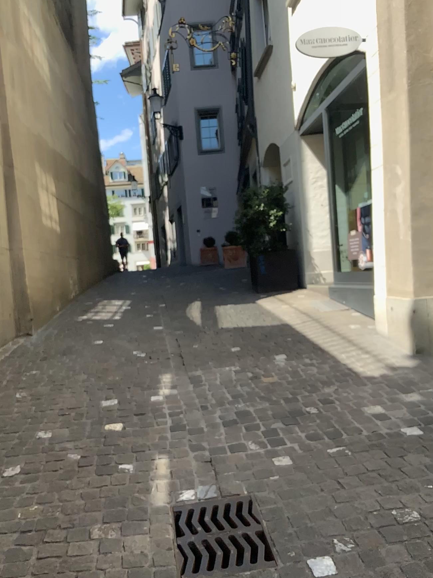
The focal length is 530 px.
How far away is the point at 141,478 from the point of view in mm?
2671

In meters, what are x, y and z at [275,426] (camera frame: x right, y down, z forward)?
(0.35, 0.82, 3.18)

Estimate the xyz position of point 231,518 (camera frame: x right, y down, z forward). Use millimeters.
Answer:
(63, 1001, 2324)

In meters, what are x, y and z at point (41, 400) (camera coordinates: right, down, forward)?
(-1.24, 0.79, 3.78)

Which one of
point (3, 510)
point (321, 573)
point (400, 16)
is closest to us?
point (321, 573)

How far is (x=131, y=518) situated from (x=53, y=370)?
2360 mm

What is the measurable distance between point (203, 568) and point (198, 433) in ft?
3.76

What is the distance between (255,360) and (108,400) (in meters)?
1.30

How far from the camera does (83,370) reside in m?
4.42

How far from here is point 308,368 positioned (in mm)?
4122

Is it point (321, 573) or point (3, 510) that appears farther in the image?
point (3, 510)

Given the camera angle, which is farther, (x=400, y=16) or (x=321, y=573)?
(x=400, y=16)

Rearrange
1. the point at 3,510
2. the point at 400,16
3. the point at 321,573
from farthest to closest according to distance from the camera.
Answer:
the point at 400,16
the point at 3,510
the point at 321,573

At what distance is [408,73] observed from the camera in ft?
14.1

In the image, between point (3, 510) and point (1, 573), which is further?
point (3, 510)

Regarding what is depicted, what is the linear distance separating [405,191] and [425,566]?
3.05 metres

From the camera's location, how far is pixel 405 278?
4.30 m

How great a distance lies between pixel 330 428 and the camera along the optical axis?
121 inches

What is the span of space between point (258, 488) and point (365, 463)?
56cm

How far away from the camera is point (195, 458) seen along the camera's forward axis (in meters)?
2.86

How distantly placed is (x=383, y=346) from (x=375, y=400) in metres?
1.17

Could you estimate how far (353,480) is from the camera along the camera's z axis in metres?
2.50

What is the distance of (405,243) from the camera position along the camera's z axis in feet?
14.0
